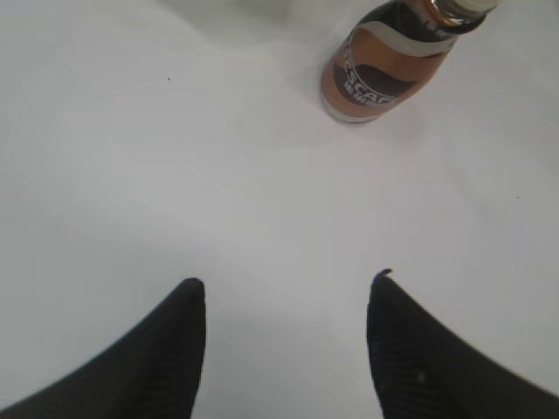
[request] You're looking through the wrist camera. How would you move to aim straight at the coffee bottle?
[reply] It needs 60 mm to the right and 62 mm up.
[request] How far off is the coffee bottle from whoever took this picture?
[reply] It's about 239 mm away.
